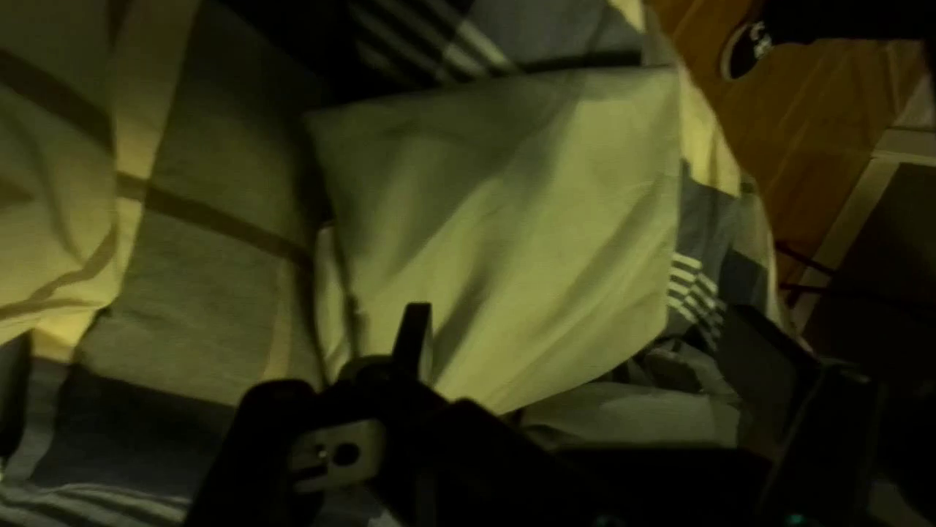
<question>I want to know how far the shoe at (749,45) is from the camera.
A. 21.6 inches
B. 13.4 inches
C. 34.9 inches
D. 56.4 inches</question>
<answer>D.</answer>
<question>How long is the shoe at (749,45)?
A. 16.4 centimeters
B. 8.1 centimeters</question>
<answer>A.</answer>
